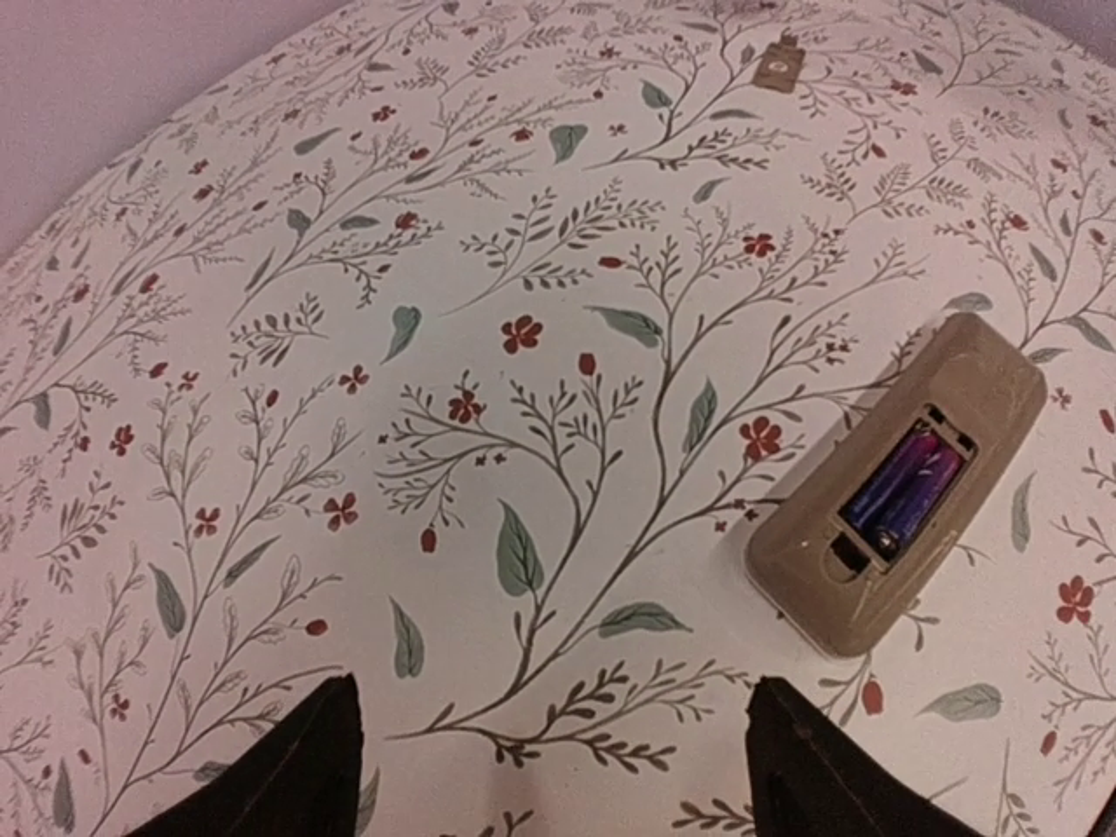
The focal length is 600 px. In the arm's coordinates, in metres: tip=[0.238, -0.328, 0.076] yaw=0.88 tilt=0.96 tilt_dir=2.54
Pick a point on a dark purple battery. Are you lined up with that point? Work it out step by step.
Dark purple battery: at (897, 527)
Going straight down, the gripper lands at: (588, 711)
Gap right in the picture ≈ 0.090 m
Gap up in the picture ≈ 0.042 m
Picture right, in the arm's axes = (cos(yaw), sin(yaw)) = (cos(0.88), sin(0.88)) = (0.637, 0.771)
Picture up, in the arm's axes = (-sin(yaw), cos(yaw)) = (-0.771, 0.637)
Move = gap right · picture right + gap up · picture up = 0.090 · (0.637, 0.771) + 0.042 · (-0.771, 0.637) = (0.025, 0.096) m
Target = tip + move = (0.238, -0.328) + (0.025, 0.096) = (0.263, -0.232) m
Length of the move = √(0.025² + 0.096²) = 0.099 m
Lined up (within 0.02 m)? 0.099 ≥ 0.02, so no
